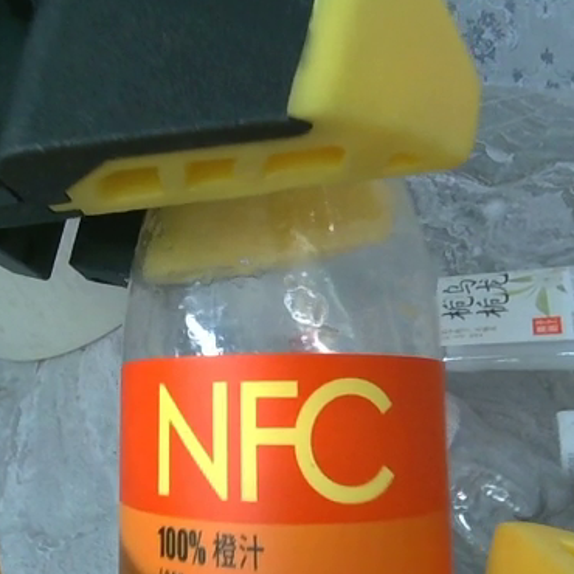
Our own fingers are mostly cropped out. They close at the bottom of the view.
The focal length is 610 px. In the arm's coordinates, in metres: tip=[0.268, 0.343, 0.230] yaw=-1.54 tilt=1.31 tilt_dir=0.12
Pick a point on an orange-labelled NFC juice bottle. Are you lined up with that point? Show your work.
Orange-labelled NFC juice bottle: pixel (287, 548)
Spot straight below the gripper: (243, 557)
Gap right in the image ≈ 0.010 m
Gap up in the image ≈ -0.005 m
Image right, in the arm's axes = (cos(yaw), sin(yaw)) = (cos(-1.54), sin(-1.54)) = (0.031, -1.000)
Image up, in the arm's axes = (-sin(yaw), cos(yaw)) = (1.000, 0.031)
Move = gap right × image right + gap up × image up = 0.010 × (0.031, -1.000) + (-0.005) × (1.000, 0.031) = (-0.005, -0.010) m
Target = tip + move = (0.268, 0.343) + (-0.005, -0.010) = (0.263, 0.333) m
Distance to move = √((-0.005)² + (-0.010)²) = 0.011 m
Lined up (within 0.02 m)? 0.011 < 0.02, so yes
